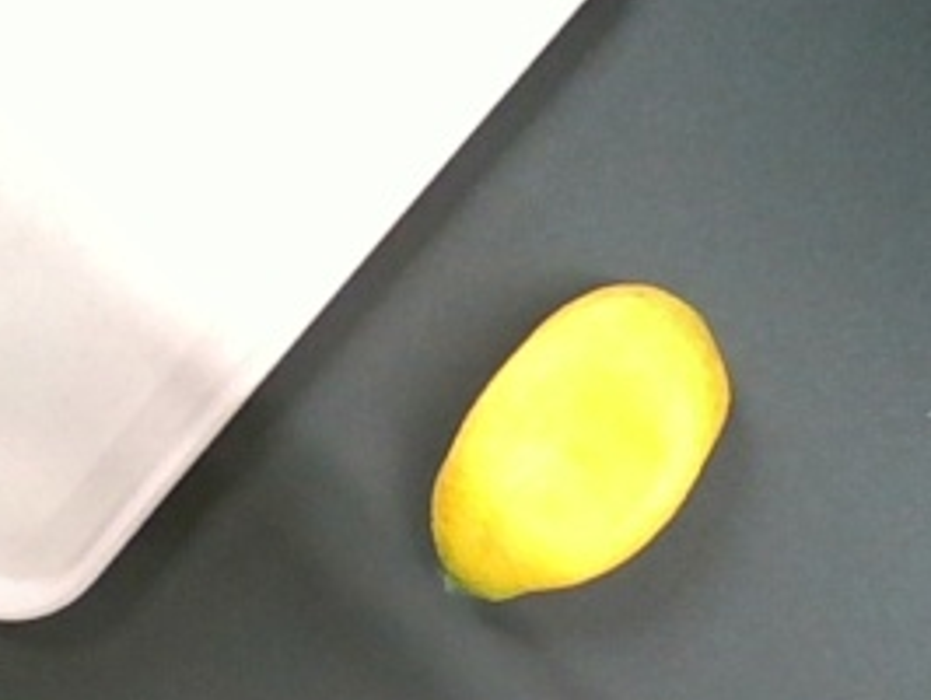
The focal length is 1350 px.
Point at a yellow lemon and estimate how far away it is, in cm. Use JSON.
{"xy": [582, 446], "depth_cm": 31.2}
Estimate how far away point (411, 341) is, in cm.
35.7
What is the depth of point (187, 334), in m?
0.365
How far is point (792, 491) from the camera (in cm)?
34.5
